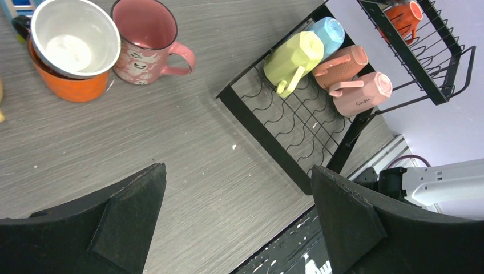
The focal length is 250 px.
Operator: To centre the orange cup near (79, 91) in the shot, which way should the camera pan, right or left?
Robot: Left.
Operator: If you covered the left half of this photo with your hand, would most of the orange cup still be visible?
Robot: No.
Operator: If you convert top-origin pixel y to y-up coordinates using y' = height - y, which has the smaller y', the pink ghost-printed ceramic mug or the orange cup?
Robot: The orange cup.
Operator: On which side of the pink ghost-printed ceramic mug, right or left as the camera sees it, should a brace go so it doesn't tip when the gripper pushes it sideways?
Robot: Left.
